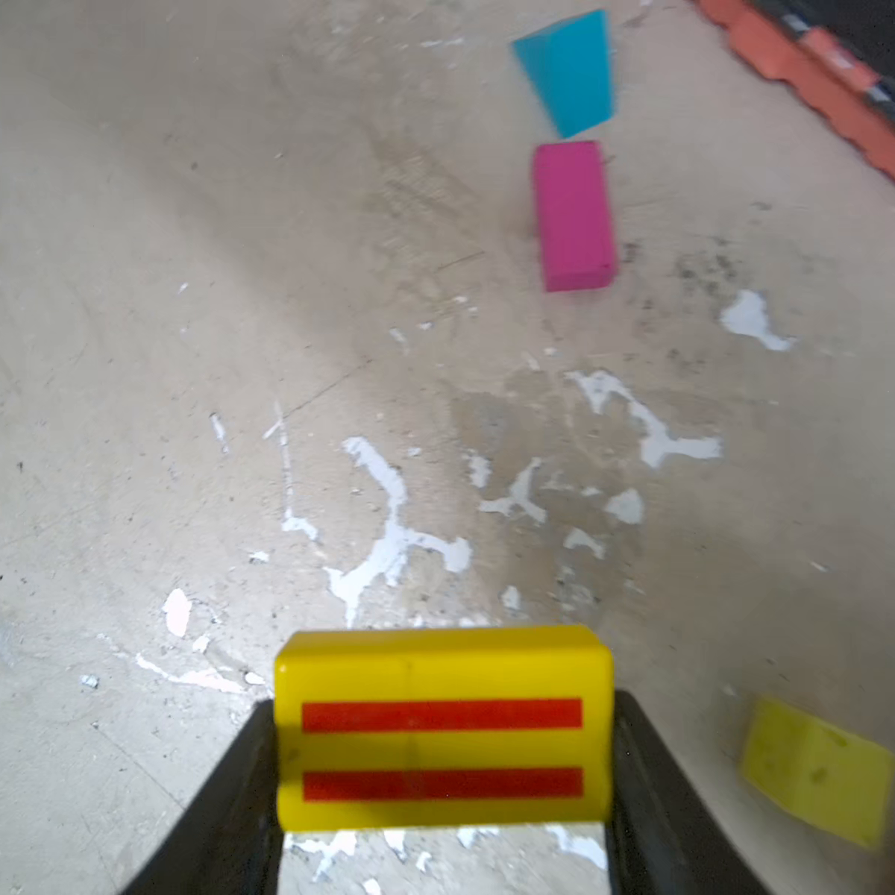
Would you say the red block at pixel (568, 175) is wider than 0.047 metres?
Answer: No
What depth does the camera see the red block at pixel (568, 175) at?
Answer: Close to 22.2 centimetres.
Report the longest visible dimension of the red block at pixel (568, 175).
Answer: 6.2 centimetres, roughly.
